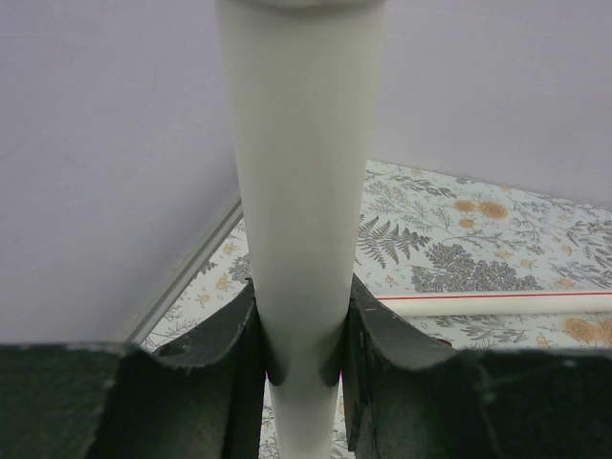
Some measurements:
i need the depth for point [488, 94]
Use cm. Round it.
Maybe 52 centimetres.
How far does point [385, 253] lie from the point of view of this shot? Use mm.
Point [385, 253] sits about 487 millimetres away.
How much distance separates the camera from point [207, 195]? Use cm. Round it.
57 centimetres.
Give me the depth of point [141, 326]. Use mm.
It's 455 millimetres away.
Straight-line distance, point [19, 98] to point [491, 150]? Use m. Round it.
Around 0.57 metres.
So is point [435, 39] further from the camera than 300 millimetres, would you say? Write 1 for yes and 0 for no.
1
